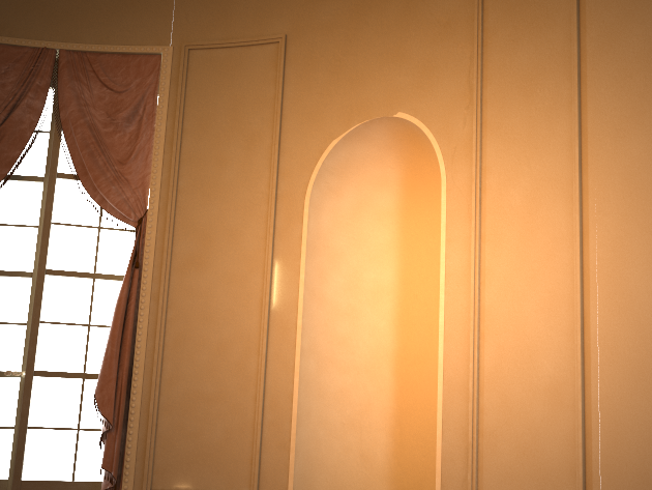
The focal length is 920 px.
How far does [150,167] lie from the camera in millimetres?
5915

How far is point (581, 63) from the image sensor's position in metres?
4.33

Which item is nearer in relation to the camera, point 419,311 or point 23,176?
point 419,311

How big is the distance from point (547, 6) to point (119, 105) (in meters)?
2.79

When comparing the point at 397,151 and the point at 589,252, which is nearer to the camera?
the point at 589,252

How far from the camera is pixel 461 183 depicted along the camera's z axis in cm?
485

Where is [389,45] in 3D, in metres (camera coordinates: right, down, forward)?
(0.38, -1.17, 5.42)

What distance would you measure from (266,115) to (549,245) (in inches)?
85.8

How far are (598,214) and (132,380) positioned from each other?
2944 millimetres

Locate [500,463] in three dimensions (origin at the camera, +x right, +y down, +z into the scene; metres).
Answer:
(0.83, 1.04, 4.28)

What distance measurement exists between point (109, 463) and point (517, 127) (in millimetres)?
2981

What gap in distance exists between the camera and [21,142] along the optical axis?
5.98 meters

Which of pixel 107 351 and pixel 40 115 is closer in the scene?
pixel 107 351

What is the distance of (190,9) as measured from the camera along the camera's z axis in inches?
241

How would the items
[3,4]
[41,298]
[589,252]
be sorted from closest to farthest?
1. [589,252]
2. [41,298]
3. [3,4]

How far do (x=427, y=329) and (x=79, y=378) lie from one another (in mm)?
2139

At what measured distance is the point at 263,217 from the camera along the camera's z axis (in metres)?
5.58

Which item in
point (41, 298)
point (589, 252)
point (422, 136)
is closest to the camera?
point (589, 252)

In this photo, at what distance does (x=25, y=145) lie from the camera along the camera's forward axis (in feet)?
19.7

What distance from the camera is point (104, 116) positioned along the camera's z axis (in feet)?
19.8

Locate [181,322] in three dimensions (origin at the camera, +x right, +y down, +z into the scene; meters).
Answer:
(-0.85, 0.46, 5.58)

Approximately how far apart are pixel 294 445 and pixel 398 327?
0.93 meters

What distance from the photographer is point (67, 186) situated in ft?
19.8
